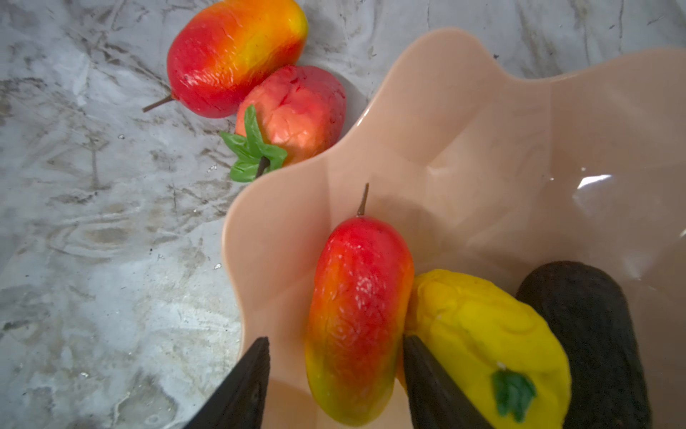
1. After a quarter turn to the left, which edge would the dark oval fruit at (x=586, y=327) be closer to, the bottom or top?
top
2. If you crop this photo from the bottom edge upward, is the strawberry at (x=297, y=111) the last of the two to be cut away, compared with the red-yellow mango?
yes
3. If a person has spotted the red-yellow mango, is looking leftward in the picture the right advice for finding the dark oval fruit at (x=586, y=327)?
no
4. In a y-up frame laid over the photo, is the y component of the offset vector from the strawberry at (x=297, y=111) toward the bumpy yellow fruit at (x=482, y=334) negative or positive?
negative
